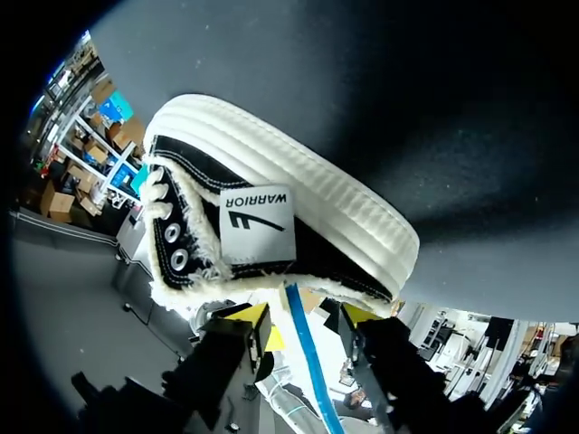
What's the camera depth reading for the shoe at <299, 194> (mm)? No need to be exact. 88
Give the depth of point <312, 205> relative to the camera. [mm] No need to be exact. 88
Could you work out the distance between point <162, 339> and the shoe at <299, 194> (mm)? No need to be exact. 3413
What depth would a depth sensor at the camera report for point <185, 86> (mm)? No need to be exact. 87
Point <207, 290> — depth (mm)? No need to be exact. 79
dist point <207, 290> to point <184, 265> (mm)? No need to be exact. 19
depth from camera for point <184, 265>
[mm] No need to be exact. 83
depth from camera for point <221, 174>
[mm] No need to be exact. 91
